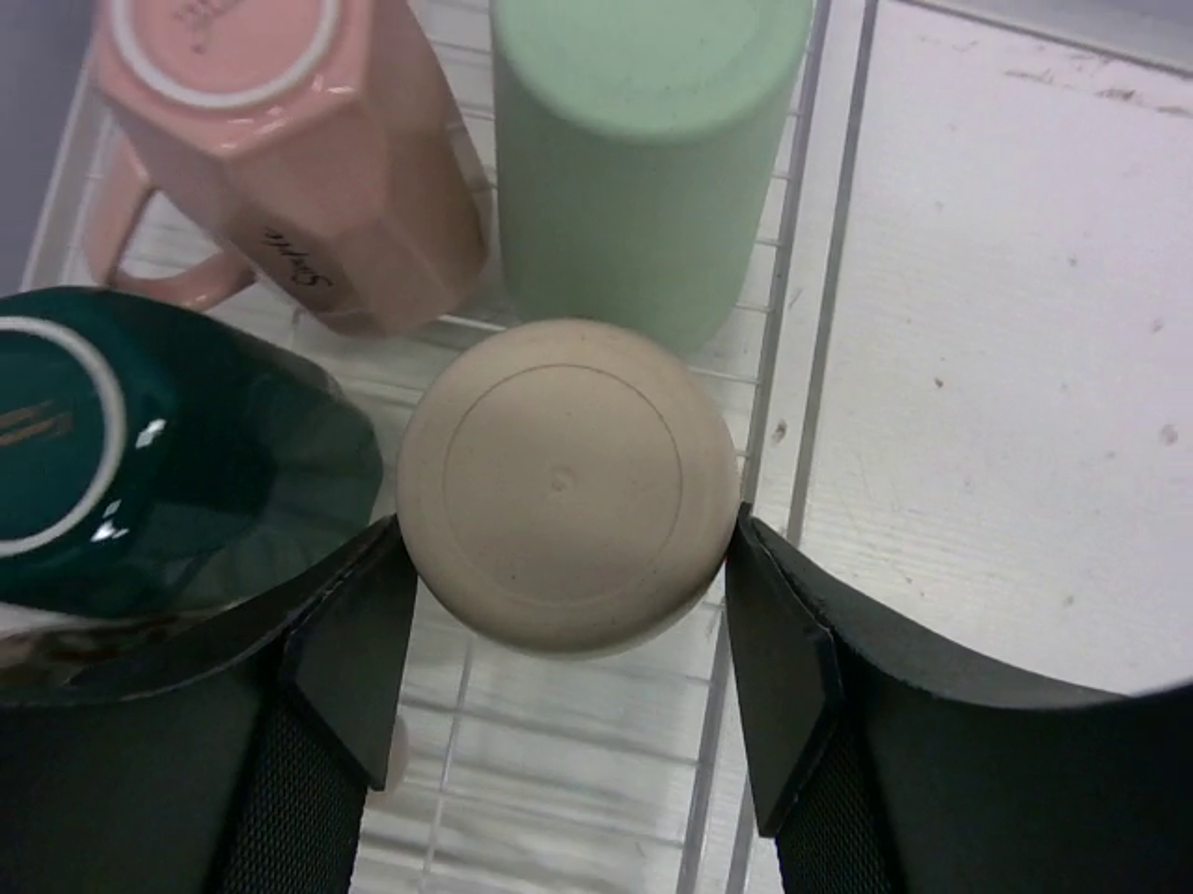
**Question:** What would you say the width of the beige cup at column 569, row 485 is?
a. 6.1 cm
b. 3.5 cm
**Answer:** a

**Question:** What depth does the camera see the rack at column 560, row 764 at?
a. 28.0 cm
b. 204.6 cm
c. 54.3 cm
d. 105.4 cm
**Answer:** a

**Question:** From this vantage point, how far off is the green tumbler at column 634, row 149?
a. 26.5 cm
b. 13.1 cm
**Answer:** b

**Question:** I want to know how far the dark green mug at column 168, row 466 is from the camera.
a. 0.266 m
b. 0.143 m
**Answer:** b

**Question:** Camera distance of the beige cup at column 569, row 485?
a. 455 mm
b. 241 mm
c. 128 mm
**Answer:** c

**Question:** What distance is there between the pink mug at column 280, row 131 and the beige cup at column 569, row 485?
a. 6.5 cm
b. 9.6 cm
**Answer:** b

